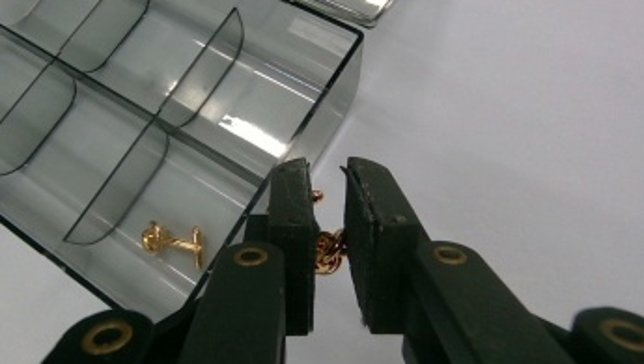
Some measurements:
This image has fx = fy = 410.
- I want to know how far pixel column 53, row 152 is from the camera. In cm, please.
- 18.7 centimeters or so.
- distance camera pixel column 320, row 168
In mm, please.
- Roughly 179 millimeters from the viewpoint.
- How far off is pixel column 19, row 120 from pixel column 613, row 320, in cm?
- Approximately 23.9 centimeters.
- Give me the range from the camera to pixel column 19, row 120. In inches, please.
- The camera is 7.6 inches from pixel column 19, row 120.
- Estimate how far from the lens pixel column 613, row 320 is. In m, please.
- The depth is 0.060 meters.
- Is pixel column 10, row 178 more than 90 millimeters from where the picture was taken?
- yes
